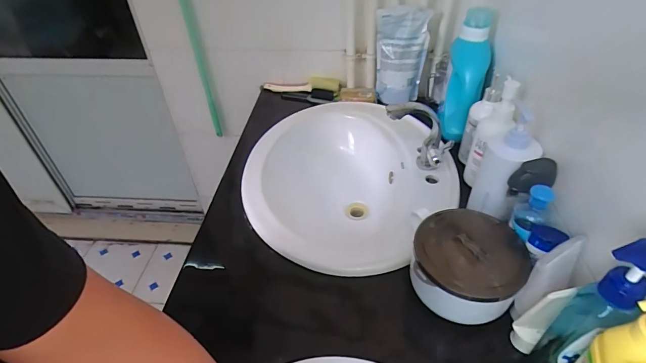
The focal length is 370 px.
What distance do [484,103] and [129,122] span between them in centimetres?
138.4

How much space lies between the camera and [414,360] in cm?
50.6

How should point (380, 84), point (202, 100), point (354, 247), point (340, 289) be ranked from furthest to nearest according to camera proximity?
point (202, 100) → point (380, 84) → point (354, 247) → point (340, 289)

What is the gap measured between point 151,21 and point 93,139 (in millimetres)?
734

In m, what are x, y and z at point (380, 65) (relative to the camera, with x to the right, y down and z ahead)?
(0.153, -0.308, 0.988)

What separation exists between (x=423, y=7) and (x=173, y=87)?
35.37 inches

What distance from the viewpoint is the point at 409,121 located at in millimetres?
969

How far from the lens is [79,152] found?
5.520 feet

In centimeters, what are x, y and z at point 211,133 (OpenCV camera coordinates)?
(-41.2, -17.6, 136.5)

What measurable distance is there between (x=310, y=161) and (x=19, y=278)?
31.03 inches

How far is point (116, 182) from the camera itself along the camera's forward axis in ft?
5.730

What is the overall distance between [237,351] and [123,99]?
1.311 m

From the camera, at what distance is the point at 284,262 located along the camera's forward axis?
2.112 ft

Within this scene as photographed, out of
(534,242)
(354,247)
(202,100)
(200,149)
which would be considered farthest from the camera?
(200,149)

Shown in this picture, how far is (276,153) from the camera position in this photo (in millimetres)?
967

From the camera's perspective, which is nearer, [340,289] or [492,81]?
[340,289]

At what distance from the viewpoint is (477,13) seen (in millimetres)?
740

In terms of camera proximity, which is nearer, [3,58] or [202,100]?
[202,100]

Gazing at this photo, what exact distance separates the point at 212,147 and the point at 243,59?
36.3 centimetres

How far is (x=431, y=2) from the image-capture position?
0.845m

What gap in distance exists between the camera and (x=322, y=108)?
1013 millimetres

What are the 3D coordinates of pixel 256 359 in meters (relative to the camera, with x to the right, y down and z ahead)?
(-0.093, 0.246, 0.514)

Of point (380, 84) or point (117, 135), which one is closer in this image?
point (380, 84)
